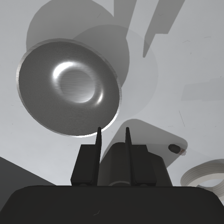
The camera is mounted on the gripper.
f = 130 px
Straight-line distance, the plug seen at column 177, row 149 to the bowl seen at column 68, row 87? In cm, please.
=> My estimate is 21.7 cm.
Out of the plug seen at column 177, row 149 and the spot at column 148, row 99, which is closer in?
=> The spot at column 148, row 99, it seems.
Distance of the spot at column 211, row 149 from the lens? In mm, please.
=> Looks like 257 mm.
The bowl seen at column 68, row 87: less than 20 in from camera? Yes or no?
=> Yes.
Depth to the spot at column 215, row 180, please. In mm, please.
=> Roughly 304 mm.
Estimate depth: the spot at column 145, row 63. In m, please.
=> About 0.183 m.
